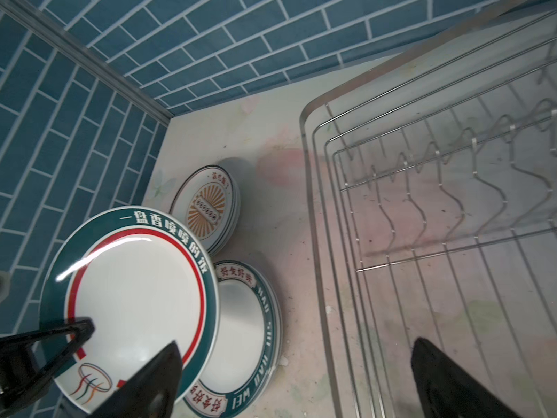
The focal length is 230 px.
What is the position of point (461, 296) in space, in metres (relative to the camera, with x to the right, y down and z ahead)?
(0.204, 0.091, 0.244)

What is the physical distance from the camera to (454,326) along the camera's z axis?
0.240m

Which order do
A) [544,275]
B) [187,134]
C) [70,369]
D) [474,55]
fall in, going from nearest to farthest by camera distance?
[544,275] → [70,369] → [474,55] → [187,134]

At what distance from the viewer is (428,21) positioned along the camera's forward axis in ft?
1.225

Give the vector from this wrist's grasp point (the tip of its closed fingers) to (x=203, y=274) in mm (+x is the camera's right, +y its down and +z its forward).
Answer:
(-77, 6, 139)

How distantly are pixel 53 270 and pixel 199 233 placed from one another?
8.45 inches

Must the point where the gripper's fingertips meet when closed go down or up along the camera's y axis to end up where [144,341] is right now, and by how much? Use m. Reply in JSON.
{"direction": "down", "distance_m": 0.080}

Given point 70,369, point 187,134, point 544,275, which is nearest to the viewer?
point 544,275

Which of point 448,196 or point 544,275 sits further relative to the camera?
point 448,196

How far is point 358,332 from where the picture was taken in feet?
0.942

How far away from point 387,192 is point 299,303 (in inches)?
7.76

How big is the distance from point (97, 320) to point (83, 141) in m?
0.527

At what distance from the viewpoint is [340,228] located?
1.123 ft

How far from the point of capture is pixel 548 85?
0.266 metres

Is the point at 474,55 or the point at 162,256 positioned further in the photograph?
the point at 474,55

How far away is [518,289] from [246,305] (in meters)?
0.339

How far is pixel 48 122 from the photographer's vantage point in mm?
567

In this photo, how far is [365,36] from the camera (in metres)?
0.421

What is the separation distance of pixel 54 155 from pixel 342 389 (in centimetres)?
73.0

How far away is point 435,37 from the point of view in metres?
0.351

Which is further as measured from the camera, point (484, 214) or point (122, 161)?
point (122, 161)

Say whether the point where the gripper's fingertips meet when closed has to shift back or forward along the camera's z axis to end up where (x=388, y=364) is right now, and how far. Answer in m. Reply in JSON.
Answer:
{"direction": "forward", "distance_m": 0.168}

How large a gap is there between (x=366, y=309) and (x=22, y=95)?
0.769m

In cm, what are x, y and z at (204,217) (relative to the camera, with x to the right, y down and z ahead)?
(-14.1, 1.7, 46.7)

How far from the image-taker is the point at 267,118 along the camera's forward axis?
20.07 inches

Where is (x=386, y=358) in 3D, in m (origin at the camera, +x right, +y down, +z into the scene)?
(0.128, 0.165, 0.263)

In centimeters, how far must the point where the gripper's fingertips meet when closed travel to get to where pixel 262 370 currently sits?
25.5
